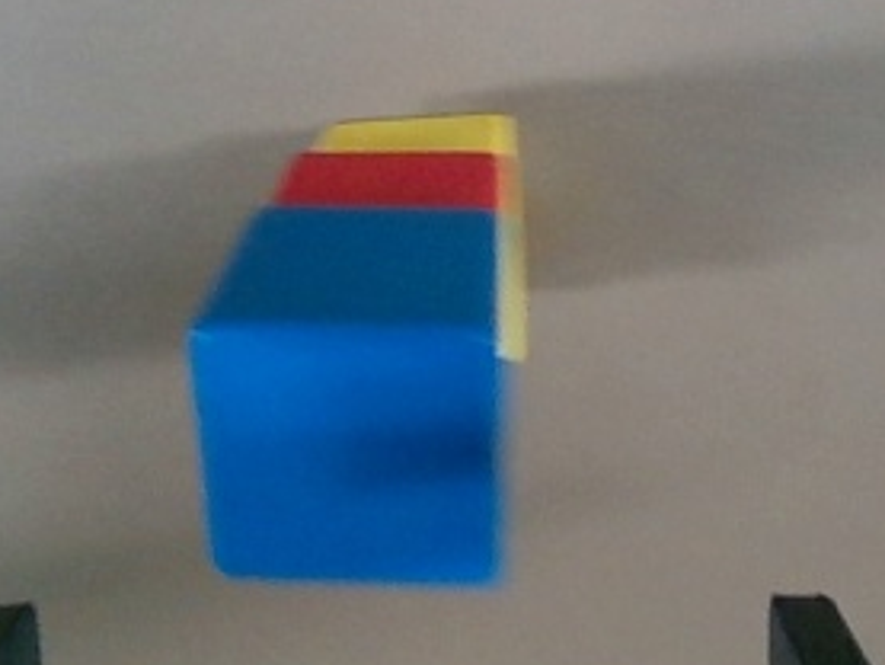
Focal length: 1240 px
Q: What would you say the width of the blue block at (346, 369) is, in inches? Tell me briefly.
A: To fit around the blue block at (346, 369), the fingers should spread 1.9 in.
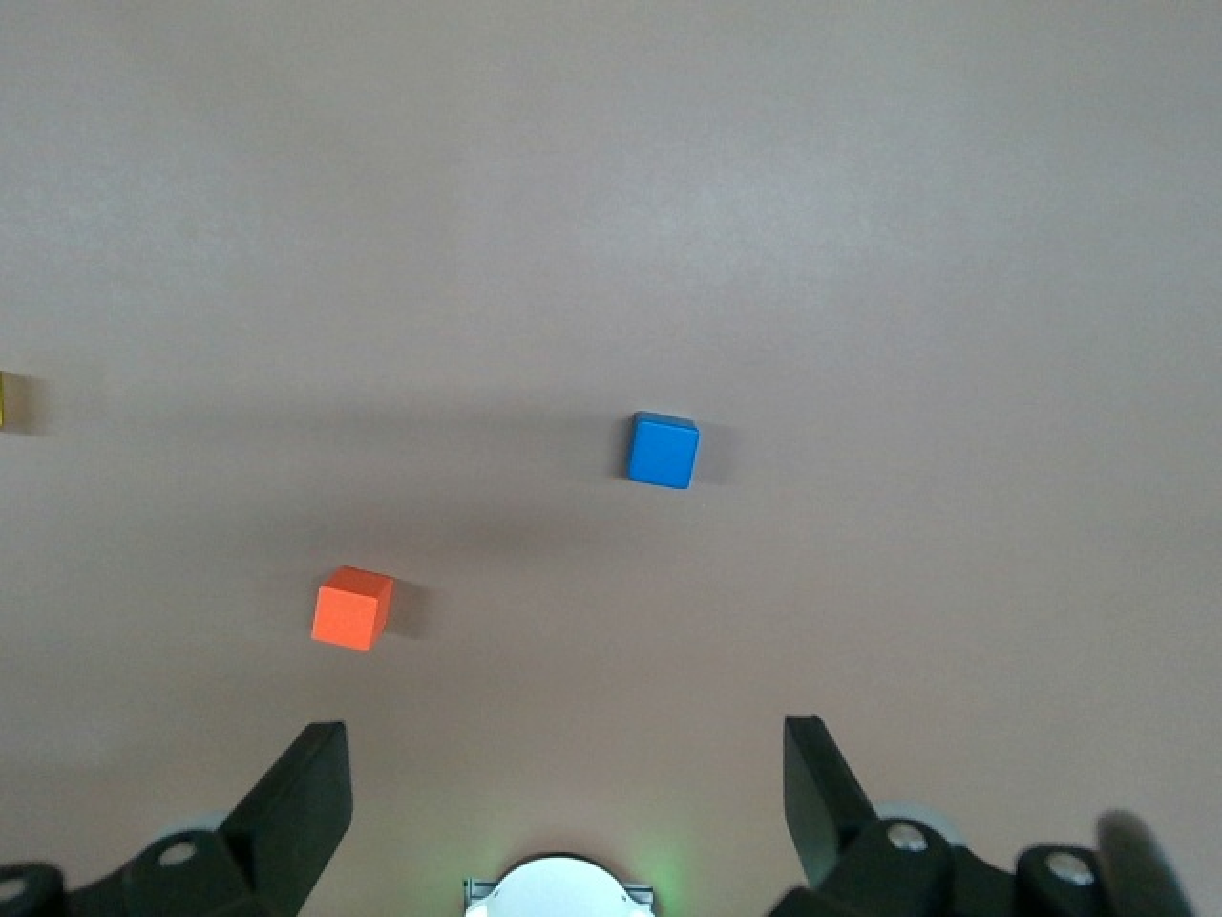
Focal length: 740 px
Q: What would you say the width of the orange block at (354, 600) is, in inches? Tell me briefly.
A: To fit around the orange block at (354, 600), the fingers should spread 2.3 in.
